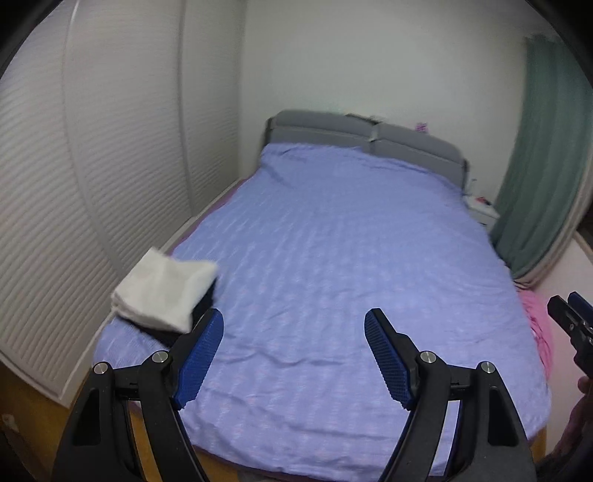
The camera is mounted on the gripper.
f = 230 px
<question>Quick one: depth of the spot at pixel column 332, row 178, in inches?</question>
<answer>approx. 56.0 in</answer>
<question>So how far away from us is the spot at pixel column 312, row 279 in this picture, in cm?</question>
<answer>approx. 77.7 cm</answer>
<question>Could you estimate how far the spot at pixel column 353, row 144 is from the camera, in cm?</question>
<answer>approx. 174.0 cm</answer>
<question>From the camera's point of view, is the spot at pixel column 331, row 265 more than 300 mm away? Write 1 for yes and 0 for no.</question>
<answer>1</answer>
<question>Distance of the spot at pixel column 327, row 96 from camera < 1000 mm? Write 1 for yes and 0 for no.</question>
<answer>0</answer>
